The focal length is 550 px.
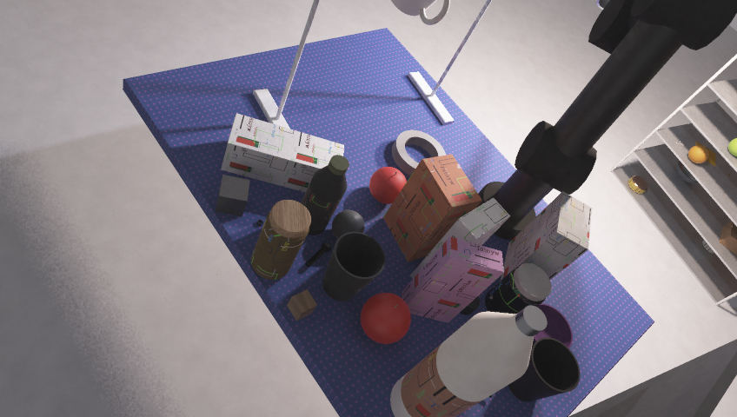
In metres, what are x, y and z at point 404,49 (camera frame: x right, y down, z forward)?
(0.090, -0.397, 1.375)

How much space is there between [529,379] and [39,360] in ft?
3.562

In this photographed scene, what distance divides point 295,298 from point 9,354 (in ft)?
2.748

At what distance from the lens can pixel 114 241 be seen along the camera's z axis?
1.491 meters

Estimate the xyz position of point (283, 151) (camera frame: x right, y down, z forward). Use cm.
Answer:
(-14.4, -9.7, 93.9)

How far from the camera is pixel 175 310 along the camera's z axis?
1.443m

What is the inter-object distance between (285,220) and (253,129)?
24.0cm

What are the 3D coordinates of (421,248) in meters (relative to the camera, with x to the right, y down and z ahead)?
(0.091, 0.069, 0.958)

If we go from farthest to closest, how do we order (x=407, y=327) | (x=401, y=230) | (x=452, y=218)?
1. (x=401, y=230)
2. (x=452, y=218)
3. (x=407, y=327)

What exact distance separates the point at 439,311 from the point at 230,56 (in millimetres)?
1515

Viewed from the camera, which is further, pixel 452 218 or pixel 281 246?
pixel 452 218

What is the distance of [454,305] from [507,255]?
0.769 feet

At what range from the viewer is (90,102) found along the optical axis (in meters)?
1.728

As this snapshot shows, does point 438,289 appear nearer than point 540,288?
Yes

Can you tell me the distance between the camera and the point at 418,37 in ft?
8.568

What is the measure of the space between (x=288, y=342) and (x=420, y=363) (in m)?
0.802

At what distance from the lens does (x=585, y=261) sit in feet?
3.808

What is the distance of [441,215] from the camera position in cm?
88.7

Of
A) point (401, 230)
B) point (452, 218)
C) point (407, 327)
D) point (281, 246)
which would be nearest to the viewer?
point (281, 246)

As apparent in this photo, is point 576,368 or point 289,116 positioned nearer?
point 576,368

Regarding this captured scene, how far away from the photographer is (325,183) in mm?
854

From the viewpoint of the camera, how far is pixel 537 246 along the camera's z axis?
3.131 feet

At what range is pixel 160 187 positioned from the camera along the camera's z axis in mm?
1641
